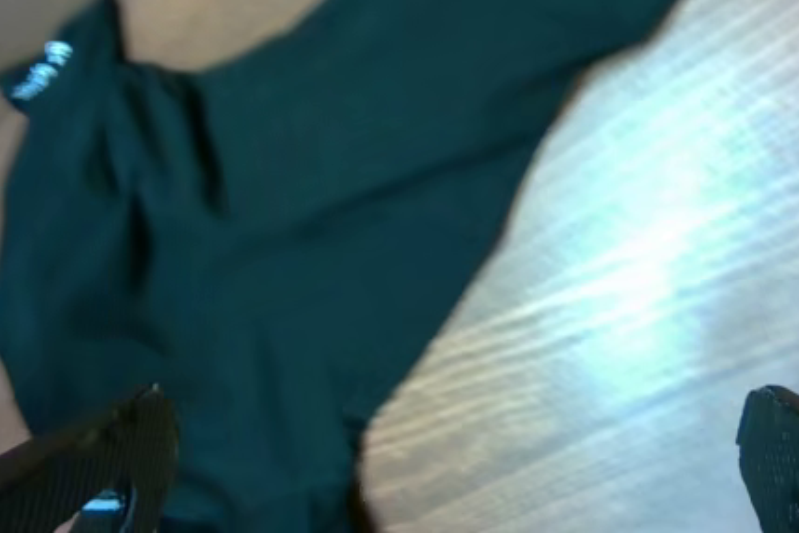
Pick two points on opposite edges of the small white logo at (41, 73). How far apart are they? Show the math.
True size ≈ 6.2 cm
Edges: (23, 99), (63, 43)
Size in pixels = √((63 − 23)² + (99 − 43)²) = 69 px
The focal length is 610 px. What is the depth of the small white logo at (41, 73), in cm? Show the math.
Depth = focal length × true size ÷ size in pixels = 610 × 6.2 ÷ 69 = 54.8 cm
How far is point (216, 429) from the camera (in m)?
0.419
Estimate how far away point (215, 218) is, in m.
0.430
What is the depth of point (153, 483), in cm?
8.8
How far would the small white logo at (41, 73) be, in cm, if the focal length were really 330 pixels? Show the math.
Depth = focal length × true size ÷ size in pixels = 330 × 6.2 ÷ 69 = 29.7 cm
